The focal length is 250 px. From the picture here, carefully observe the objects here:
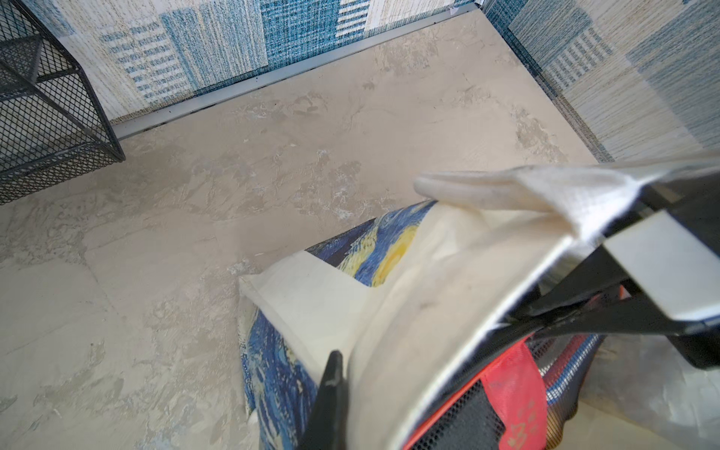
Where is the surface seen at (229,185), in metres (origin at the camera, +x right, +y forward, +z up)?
(-0.169, 0.359, 0.044)

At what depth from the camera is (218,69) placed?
0.40m

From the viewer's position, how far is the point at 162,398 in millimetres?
285

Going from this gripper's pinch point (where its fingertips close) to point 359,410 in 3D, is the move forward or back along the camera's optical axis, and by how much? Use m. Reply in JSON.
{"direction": "back", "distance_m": 0.022}

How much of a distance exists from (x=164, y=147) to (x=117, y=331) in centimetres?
22.7

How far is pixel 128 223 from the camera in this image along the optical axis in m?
0.32

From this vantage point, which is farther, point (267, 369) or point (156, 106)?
point (156, 106)

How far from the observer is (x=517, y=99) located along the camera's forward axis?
51.8 cm

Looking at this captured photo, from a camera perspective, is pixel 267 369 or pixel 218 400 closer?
pixel 267 369

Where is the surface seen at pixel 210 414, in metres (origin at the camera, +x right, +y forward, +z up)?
(-0.158, 0.289, -0.211)

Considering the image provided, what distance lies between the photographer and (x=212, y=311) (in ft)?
1.03

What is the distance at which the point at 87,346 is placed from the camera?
0.28 m

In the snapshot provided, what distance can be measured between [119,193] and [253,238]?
0.588ft

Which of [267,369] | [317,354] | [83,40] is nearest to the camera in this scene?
[317,354]

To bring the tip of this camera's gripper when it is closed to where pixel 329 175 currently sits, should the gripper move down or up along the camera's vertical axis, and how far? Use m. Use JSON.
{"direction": "up", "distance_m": 0.113}

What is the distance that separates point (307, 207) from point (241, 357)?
0.648ft

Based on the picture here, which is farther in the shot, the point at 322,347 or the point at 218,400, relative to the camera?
the point at 218,400

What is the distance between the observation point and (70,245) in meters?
0.30

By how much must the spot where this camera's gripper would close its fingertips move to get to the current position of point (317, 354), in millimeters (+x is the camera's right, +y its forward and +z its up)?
(-13, 14, -5)

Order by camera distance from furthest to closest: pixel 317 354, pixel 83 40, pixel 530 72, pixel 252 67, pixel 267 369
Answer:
pixel 530 72 → pixel 252 67 → pixel 83 40 → pixel 267 369 → pixel 317 354

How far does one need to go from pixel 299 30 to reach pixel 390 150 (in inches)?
9.53

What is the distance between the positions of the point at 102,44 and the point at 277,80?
0.707ft

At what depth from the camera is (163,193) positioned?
0.34 m

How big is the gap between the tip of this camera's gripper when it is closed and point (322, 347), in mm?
21

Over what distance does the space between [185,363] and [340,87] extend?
1.433ft

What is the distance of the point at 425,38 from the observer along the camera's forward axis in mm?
510

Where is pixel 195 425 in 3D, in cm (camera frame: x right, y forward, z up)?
(-17.2, 28.4, -22.0)
